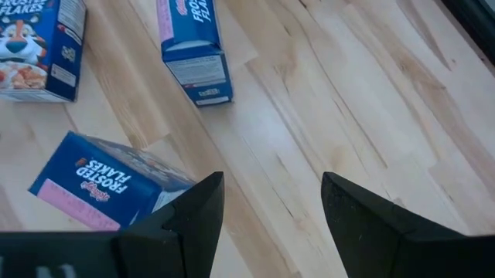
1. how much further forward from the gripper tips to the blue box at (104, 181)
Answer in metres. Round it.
roughly 0.03 m
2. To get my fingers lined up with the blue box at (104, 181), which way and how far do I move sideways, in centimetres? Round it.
10 cm left
